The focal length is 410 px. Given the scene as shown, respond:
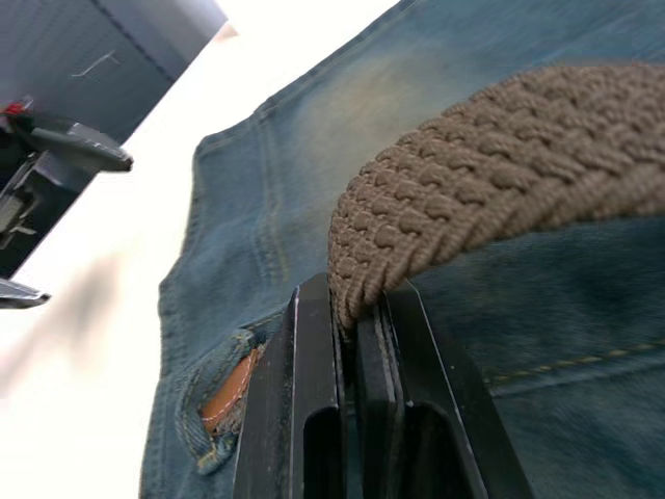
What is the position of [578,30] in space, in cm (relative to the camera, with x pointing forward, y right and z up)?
(16.0, 10.2, 8.8)

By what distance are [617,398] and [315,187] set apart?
15.1 centimetres

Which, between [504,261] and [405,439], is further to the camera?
[504,261]

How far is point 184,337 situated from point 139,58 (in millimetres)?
842

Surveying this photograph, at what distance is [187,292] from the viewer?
0.682 feet

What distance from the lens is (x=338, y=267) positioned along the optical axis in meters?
0.075

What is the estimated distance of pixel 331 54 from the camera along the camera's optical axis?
0.295 m

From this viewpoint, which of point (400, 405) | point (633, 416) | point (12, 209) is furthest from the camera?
point (12, 209)

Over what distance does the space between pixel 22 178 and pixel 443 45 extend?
0.248 m

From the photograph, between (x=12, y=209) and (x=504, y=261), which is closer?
(x=504, y=261)

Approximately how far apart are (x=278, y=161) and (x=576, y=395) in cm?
20.1

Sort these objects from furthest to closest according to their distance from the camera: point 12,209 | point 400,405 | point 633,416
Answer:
point 12,209
point 633,416
point 400,405

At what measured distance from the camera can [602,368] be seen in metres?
0.086

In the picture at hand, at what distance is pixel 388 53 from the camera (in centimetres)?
25.5

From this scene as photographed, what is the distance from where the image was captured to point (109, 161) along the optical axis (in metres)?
0.207

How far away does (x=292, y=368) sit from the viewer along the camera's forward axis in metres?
0.062

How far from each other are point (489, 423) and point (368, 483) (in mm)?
23

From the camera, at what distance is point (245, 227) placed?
0.214 metres

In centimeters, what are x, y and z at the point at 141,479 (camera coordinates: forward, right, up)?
(14.9, -7.1, -8.8)

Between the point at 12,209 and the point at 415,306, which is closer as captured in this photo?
the point at 415,306

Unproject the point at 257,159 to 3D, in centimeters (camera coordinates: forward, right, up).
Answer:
(26.6, -4.8, 5.8)

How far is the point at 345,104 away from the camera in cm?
24.5

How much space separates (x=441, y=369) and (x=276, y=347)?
0.027 metres
